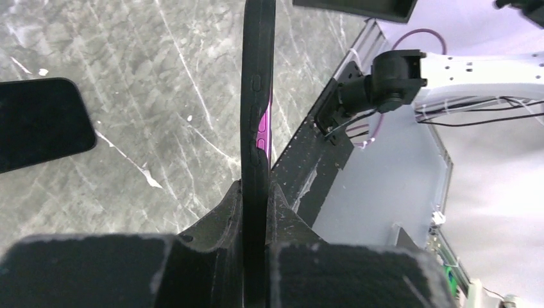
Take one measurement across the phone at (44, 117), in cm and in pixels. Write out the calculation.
Real size ≈ 7.3 cm
Opposite edges: (41, 79), (48, 160)
Apparent size = sqrt((48 - 41)^2 + (160 - 79)^2) = 81 px
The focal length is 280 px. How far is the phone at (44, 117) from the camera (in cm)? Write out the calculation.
Depth = focal length * real size / apparent size = 280 * 7.3 / 81 = 25.2 cm
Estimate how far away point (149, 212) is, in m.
0.293
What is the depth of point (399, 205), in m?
0.644
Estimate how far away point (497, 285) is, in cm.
160.0
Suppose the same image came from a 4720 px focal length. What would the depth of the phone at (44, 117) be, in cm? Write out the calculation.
Depth = focal length * real size / apparent size = 4720 * 7.3 / 81 = 425.4 cm
